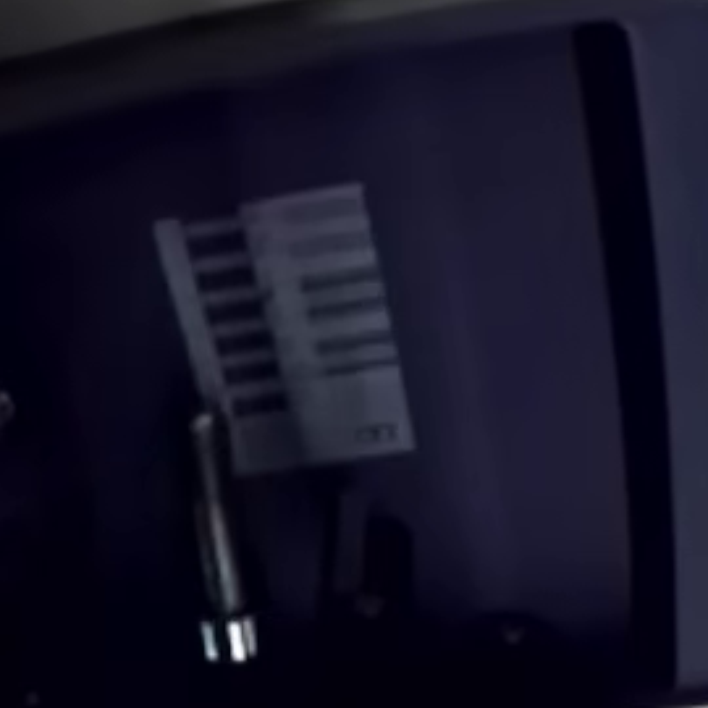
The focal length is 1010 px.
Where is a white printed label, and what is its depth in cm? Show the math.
Position in the image: (274, 271)
Edges: (191, 355), (388, 314)
Size in pixels = √((388 − 191)² + (355 − 314)²) = 201 px
Physical size ≈ 3.5 cm
Distance = focal length × physical size ÷ size in pixels = 1010 × 3.5 ÷ 201 = 17.6 cm
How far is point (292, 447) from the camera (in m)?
0.181
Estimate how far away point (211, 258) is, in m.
0.164
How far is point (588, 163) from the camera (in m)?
0.153
